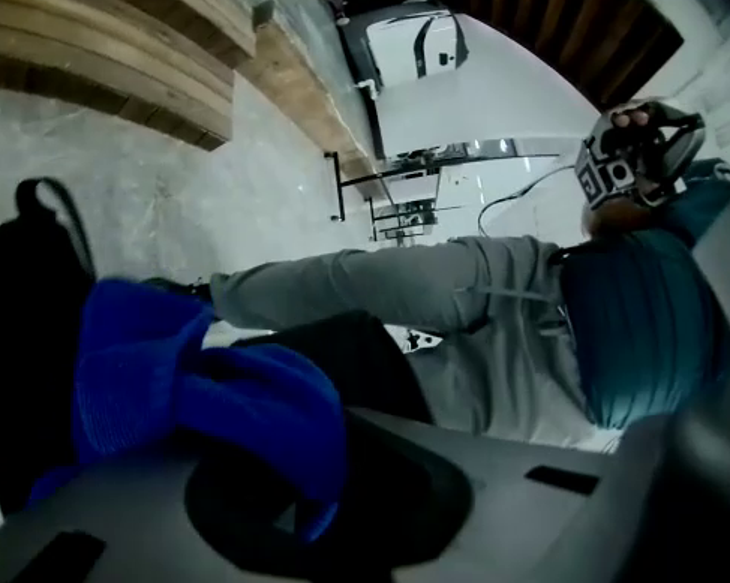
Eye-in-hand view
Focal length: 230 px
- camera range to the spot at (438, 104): 75.2in
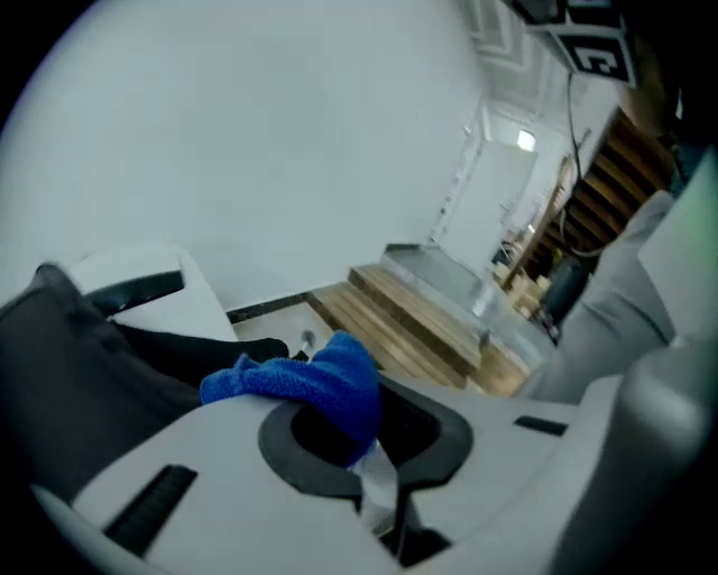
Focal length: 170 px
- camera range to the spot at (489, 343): 34.8in
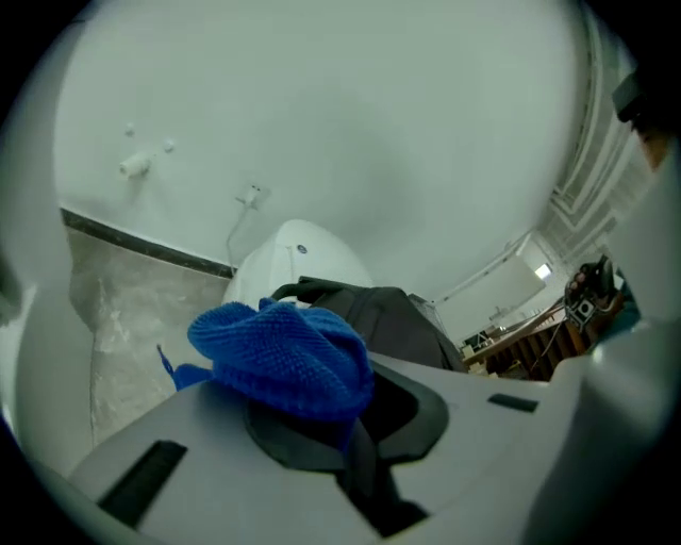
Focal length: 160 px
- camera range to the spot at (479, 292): 96.7in
